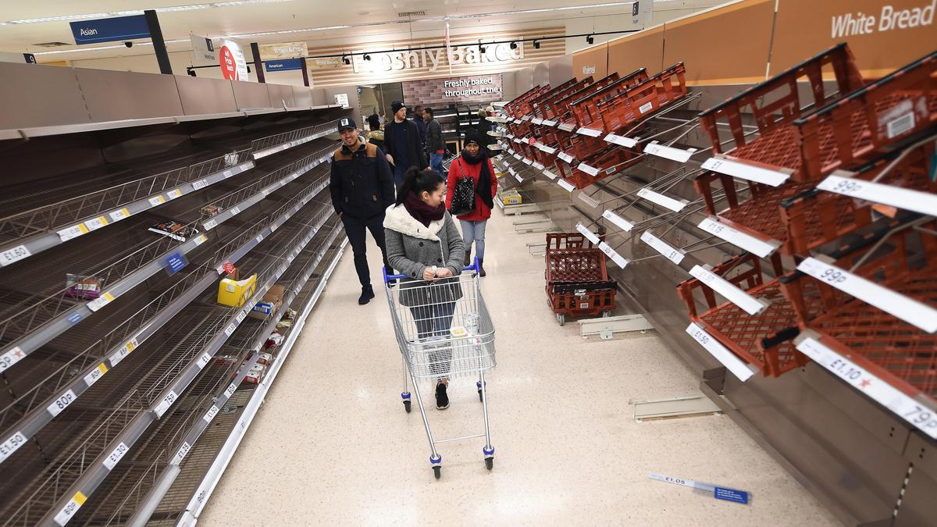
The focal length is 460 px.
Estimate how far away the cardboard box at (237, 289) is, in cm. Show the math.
Edges: (218, 291), (255, 291)
Physical span ~ 27.8 cm
Span in the image = 255 - 218 = 37 px
Distance from the camera = focal length * physical span / span in the image = 460 * 27.8 / 37 = 345.6 cm
